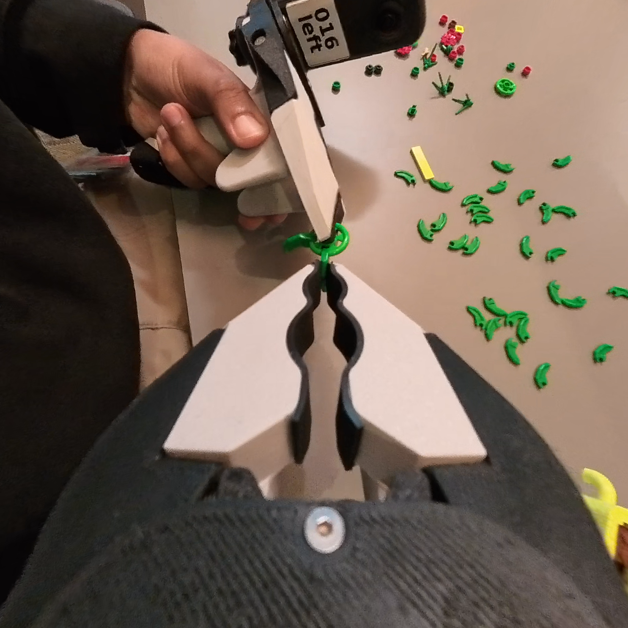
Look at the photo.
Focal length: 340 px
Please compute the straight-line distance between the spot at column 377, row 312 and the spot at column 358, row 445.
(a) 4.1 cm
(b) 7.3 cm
a

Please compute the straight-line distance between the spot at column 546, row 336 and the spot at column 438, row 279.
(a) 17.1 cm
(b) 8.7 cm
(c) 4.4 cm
b

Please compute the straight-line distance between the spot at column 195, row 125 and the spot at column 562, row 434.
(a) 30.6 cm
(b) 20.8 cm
a

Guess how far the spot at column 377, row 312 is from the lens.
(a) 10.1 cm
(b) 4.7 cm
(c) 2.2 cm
a

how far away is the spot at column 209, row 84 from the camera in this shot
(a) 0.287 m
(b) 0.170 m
b

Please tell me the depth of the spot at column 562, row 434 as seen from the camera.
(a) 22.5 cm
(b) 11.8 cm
a

